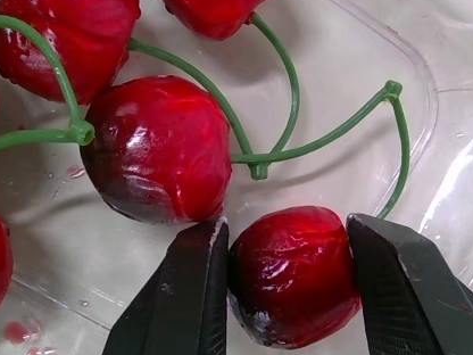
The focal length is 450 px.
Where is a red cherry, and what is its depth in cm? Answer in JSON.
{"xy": [156, 161], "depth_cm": 8.1}
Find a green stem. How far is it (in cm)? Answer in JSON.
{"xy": [257, 21], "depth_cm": 10.3}
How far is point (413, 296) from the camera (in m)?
0.07
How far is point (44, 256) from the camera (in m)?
0.11
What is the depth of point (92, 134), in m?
0.08
